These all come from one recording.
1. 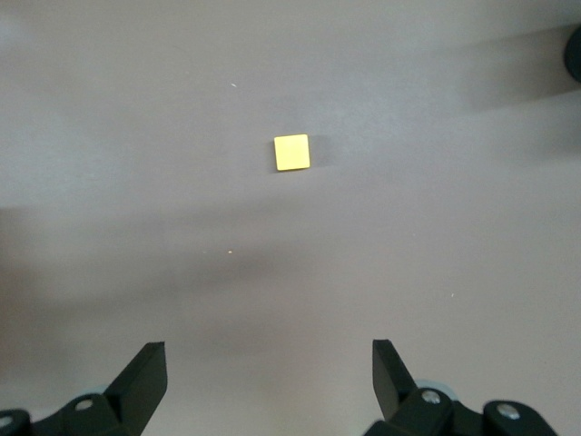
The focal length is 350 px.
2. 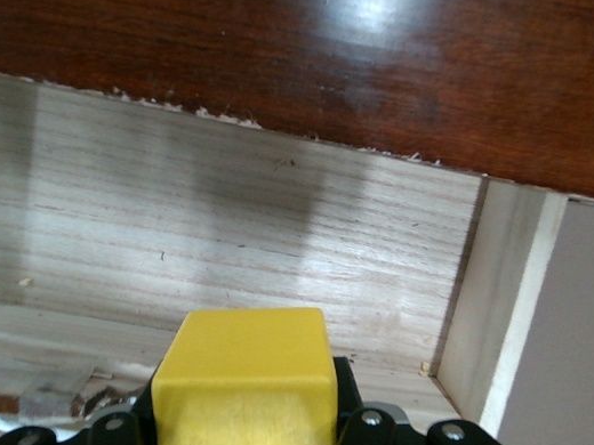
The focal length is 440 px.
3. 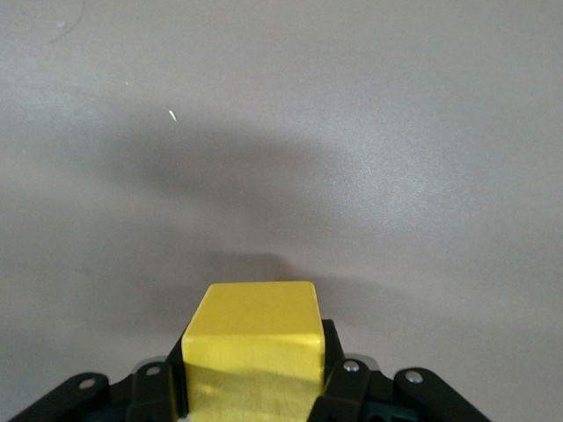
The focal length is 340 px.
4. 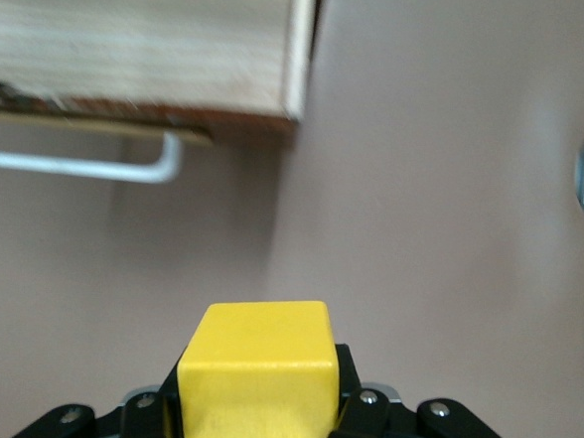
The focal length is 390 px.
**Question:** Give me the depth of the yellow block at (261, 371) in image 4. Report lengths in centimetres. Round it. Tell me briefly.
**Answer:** The camera is 12 cm from the yellow block at (261, 371) in image 4.

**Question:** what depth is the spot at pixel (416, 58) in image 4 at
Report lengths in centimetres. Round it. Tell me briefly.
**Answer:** Somewhere near 41 cm.

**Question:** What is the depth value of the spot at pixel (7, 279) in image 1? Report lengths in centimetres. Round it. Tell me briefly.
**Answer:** It's roughly 63 cm from the lens.

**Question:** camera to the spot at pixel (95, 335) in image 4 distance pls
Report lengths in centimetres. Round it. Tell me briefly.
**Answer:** Somewhere near 39 cm.

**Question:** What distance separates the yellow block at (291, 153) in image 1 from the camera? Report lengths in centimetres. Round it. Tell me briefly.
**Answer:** Depth: 53 cm.

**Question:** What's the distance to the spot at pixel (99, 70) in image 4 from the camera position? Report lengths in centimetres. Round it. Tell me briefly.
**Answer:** Around 28 cm.

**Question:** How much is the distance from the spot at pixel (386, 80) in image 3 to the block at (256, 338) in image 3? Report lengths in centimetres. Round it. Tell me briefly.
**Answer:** Around 15 cm.

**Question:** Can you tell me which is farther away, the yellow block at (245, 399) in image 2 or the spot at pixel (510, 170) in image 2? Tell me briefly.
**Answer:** The spot at pixel (510, 170) in image 2 is the farther one.

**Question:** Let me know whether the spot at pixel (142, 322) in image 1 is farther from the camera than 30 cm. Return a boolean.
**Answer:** True

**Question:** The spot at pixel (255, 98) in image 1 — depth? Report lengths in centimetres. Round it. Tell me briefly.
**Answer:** It's about 56 cm away.

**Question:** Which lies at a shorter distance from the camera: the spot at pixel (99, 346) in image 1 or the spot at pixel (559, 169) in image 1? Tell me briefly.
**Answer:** The spot at pixel (559, 169) in image 1, by the look of it.

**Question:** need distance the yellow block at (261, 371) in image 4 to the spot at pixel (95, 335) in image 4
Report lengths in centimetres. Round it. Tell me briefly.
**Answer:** About 34 cm.

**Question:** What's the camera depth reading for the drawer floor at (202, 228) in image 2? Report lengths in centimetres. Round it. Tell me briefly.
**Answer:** I'd estimate 23 cm.

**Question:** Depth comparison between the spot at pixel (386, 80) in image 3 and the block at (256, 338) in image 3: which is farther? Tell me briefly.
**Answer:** The spot at pixel (386, 80) in image 3, by depth.

